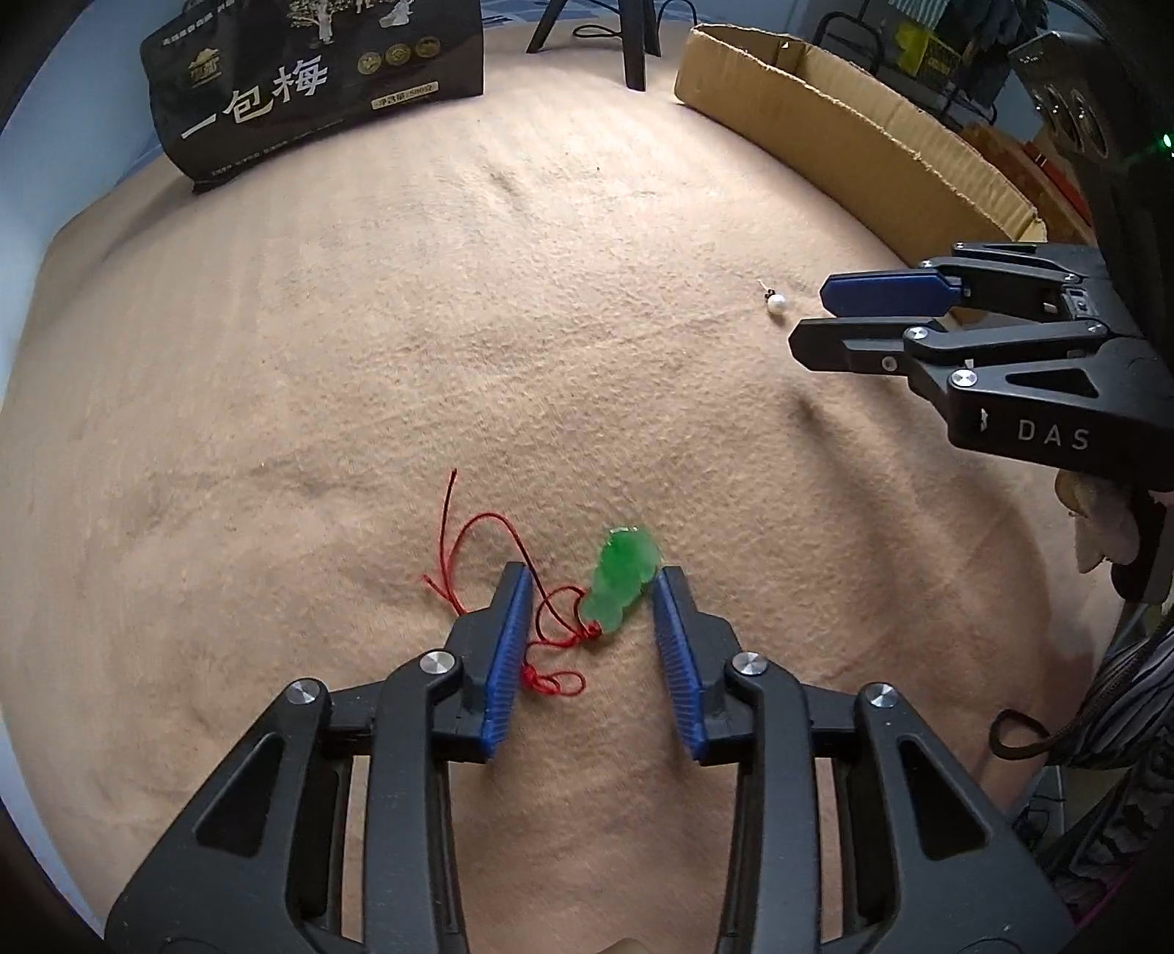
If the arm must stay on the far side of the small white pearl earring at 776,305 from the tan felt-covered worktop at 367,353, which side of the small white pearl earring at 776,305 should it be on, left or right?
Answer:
Right
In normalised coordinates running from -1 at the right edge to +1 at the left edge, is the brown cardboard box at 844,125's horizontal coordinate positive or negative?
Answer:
Negative
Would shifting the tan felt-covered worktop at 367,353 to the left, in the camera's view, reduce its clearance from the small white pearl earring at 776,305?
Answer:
No
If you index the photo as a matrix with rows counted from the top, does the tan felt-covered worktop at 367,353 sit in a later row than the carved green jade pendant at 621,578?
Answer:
No
